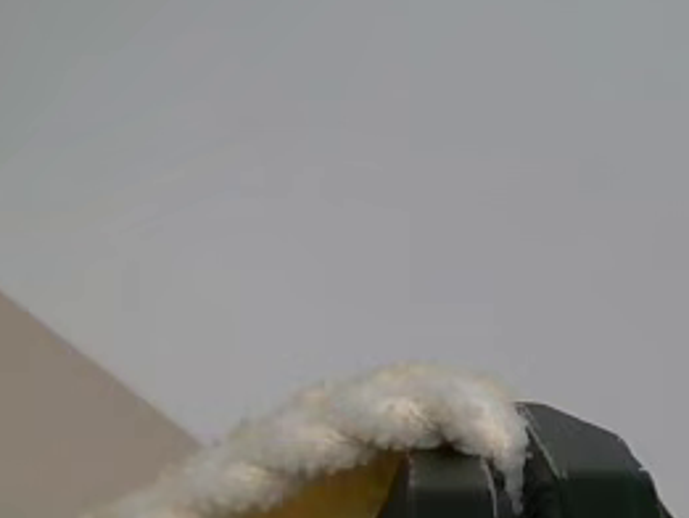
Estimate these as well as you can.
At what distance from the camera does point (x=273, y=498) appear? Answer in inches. 3.5
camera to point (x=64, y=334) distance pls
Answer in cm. 80.9
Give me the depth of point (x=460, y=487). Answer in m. 0.078
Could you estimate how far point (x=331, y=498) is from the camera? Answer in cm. 9.4
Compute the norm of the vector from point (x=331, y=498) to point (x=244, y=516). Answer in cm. 0.9
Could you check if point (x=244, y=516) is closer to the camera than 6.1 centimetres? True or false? false
